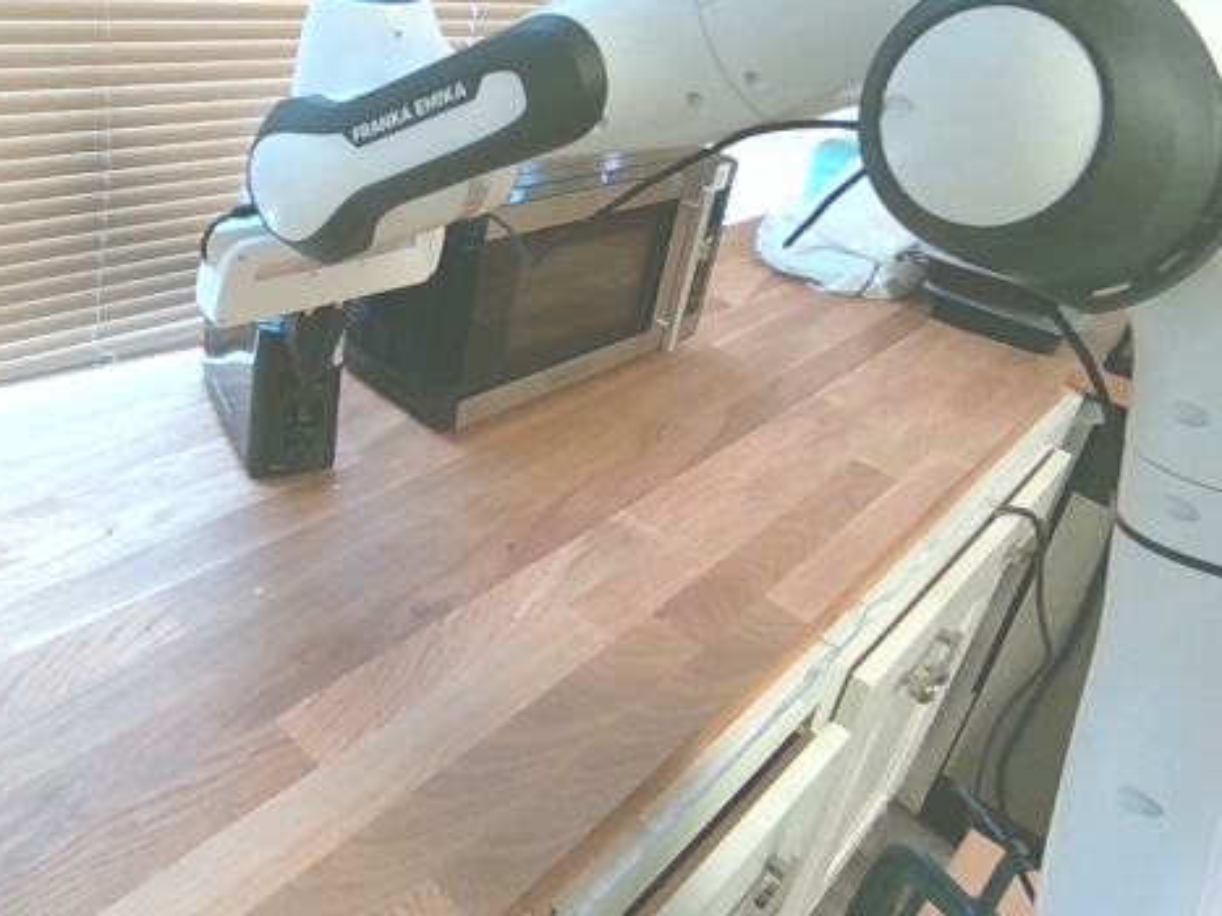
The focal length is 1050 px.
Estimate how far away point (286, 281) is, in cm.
77.6
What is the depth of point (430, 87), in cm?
52.4
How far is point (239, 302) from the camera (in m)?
0.76
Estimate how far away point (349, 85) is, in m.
0.68
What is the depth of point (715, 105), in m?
0.48
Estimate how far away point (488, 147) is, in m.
0.51
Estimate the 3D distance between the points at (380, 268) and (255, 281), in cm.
11.1
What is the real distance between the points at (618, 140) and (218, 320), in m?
0.37
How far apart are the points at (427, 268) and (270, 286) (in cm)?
14.5
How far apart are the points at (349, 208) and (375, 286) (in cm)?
26.1
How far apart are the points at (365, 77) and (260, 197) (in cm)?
12.1
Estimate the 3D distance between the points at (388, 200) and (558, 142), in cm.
10.9
